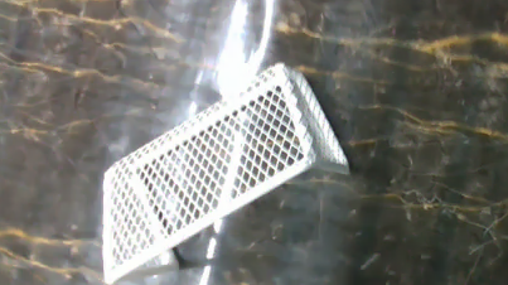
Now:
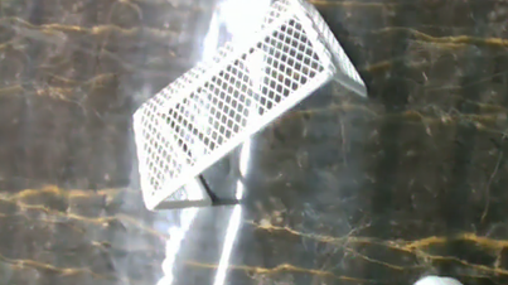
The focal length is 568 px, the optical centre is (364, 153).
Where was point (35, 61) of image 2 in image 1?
[12, 98]
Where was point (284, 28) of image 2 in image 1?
[270, 94]
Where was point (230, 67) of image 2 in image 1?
[211, 128]
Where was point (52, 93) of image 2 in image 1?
[26, 134]
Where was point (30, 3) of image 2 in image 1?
[13, 38]
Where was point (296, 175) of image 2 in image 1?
[269, 248]
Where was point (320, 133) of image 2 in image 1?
[298, 205]
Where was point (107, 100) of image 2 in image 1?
[82, 148]
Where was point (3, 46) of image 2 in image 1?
out of view
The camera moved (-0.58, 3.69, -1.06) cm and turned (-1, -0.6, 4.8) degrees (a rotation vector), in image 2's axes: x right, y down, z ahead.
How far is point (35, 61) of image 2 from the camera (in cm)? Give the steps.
In image 1: (12, 98)
Lens distortion: small
Corrected for the turn = (12, 98) rotated by (1, 0.6, -4.8) degrees = (16, 118)
Disparity in y = 118 - 61 = 57 px
Pixels from centre = 118 - 153 = -35 px
Depth = (focal length × move down - pixels from centre × move ahead) / disparity = (568 × 3.69 - (-35) × (-1.06)) / 57 = (2095.92 - 37.1) / 57 = 2058.82 / 57 = 36.1 cm
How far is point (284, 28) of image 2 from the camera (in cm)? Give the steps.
In image 1: (270, 94)
Lens distortion: small
Corrected for the turn = (270, 94) rotated by (1, 0.6, -4.8) degrees = (271, 92)
Disparity in y = 92 - 28 = 64 px
Pixels from centre = 92 - 153 = -61 px
Depth = (focal length × move down - pixels from centre × move ahead) / disparity = (568 × 3.69 - (-61) × (-1.06)) / 64 = (2095.92 - 64.66) / 64 = 2031.26 / 64 = 31.7 cm
